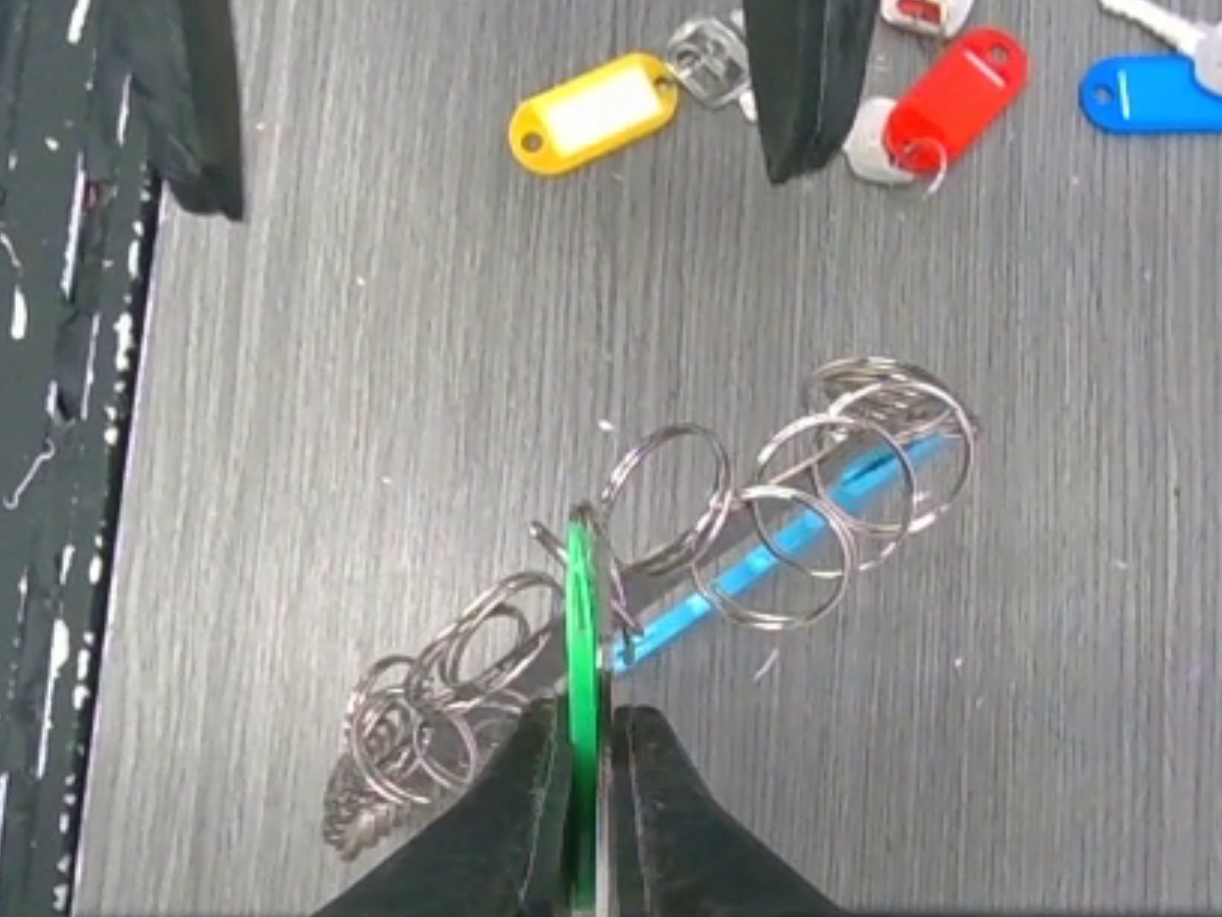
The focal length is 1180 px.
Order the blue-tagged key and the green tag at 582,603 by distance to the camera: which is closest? The green tag.
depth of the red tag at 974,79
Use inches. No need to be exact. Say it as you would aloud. Thirteen inches.
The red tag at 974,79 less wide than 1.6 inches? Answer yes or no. Yes.
